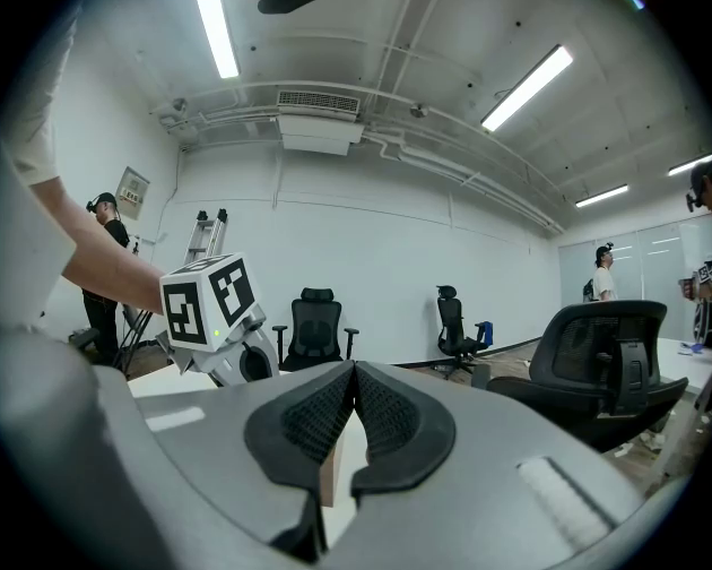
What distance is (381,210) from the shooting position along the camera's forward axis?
4901 millimetres

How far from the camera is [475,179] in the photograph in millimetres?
4484

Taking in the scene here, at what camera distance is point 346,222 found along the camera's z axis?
15.381 feet

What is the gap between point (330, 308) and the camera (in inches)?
153.22

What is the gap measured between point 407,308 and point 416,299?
0.398 meters

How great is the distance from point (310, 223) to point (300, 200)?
0.765m

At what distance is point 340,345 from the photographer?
4513 mm

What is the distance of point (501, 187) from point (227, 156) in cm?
918.9

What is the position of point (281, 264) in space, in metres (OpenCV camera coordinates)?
(-1.954, -0.547, 4.322)

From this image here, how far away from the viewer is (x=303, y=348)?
3322 millimetres

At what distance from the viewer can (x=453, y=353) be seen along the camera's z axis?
13.358 feet

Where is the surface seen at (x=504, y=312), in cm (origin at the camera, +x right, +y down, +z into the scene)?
(605.4, 117.1, 580.2)

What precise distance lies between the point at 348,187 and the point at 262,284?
12.212ft

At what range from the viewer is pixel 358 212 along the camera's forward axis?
187.67 inches

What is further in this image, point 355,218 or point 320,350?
point 355,218

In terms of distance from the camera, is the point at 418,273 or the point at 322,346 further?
the point at 418,273

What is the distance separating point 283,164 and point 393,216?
12.421 feet

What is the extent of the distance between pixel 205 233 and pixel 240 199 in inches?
56.45

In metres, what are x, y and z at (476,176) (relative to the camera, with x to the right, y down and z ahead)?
(3.756, -3.302, 4.191)

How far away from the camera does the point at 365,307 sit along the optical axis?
15.455 ft

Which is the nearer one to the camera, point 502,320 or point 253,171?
point 253,171
